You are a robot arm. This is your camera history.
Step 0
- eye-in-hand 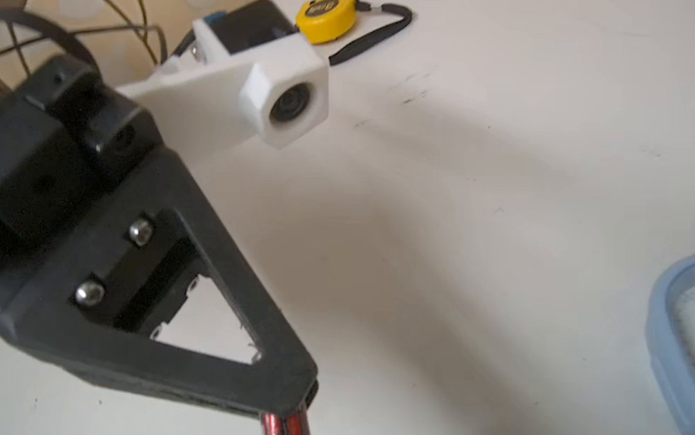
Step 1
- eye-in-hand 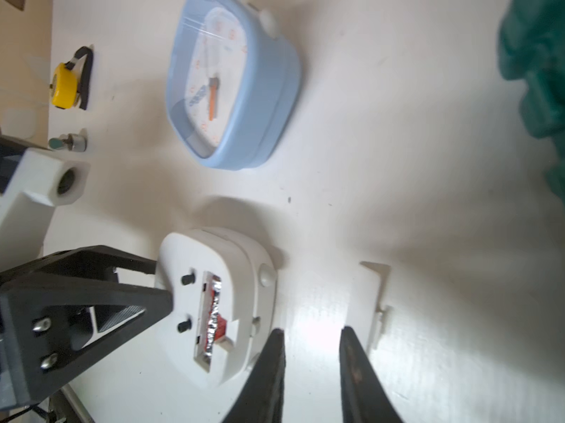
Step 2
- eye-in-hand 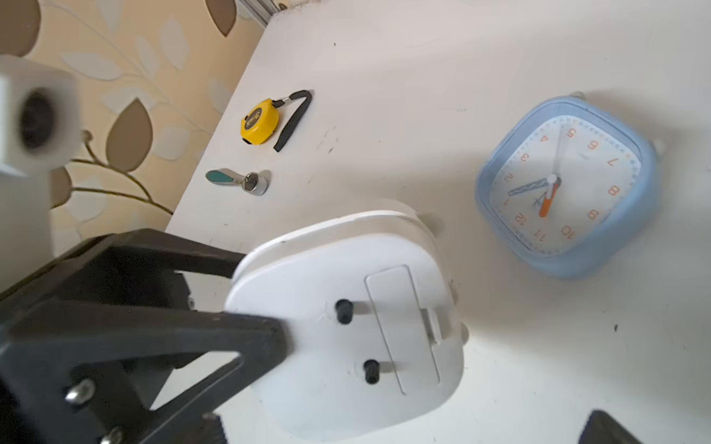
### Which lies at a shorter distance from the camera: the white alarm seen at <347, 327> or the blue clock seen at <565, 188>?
The white alarm

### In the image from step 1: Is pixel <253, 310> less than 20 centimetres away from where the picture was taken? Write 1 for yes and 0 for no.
1

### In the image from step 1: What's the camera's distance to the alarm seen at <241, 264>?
15.3 centimetres

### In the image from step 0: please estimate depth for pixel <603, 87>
32.7 centimetres

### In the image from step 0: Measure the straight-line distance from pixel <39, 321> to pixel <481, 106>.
30.1 centimetres

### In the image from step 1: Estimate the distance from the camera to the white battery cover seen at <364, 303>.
13.0 centimetres

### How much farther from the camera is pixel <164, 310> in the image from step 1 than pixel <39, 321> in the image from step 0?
5.2 centimetres

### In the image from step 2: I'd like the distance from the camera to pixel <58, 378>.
12.7 centimetres

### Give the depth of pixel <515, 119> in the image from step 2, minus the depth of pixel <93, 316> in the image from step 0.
14.9 centimetres

